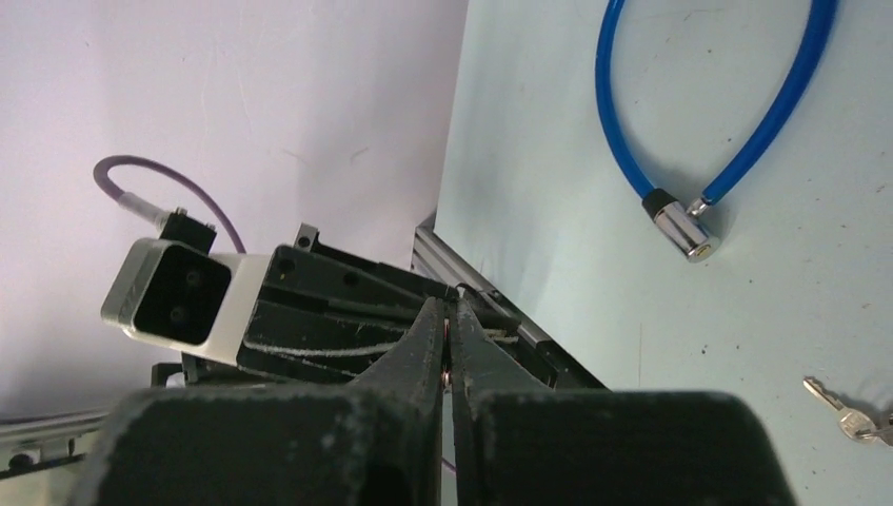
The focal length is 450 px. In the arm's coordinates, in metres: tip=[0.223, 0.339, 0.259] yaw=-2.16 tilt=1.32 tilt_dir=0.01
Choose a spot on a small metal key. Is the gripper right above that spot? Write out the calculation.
Small metal key: pixel (857, 424)
Going straight down, the gripper lands at: (843, 293)
Error right in the image ~ 0.003 m
Error up in the image ~ -0.070 m
Image right, in the arm's axes = (cos(yaw), sin(yaw)) = (cos(-2.16), sin(-2.16)) = (-0.556, -0.831)
Image up, in the arm's axes = (-sin(yaw), cos(yaw)) = (0.831, -0.556)
Move = error right * image right + error up * image up = 0.003 * (-0.556, -0.831) + (-0.070) * (0.831, -0.556) = (-0.060, 0.036) m
New position = tip + move = (0.223, 0.339) + (-0.060, 0.036) = (0.163, 0.375) m
Length of the move = sqrt((-0.060)**2 + 0.036**2) = 0.070 m
Lined up (within 0.02 m)? 0.070 >= 0.02, so no
